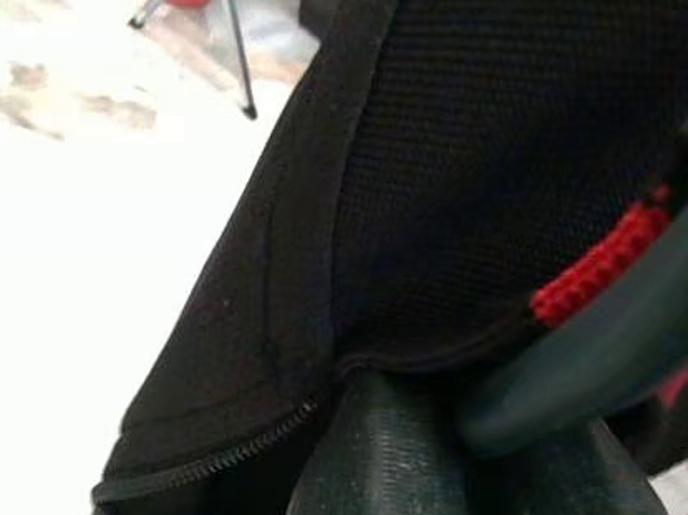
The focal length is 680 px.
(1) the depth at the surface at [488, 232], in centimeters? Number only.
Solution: 6.9
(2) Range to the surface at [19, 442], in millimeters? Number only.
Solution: 809
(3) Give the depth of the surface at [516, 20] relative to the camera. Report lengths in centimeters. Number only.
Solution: 6.3
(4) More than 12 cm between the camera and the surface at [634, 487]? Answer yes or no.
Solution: no
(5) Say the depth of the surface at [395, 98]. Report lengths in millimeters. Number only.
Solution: 70
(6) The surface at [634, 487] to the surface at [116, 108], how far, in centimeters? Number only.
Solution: 135.4
